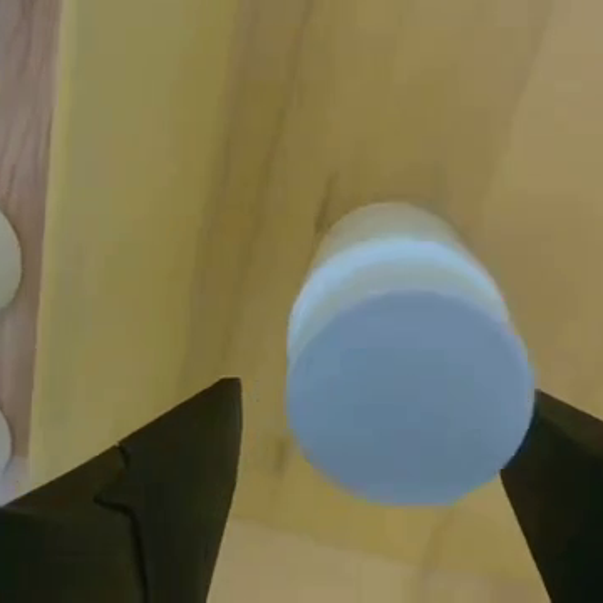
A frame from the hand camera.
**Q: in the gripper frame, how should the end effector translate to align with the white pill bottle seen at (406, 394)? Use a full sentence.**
To aim the arm at the white pill bottle seen at (406, 394), jog it 0.3cm right and 1.7cm up.

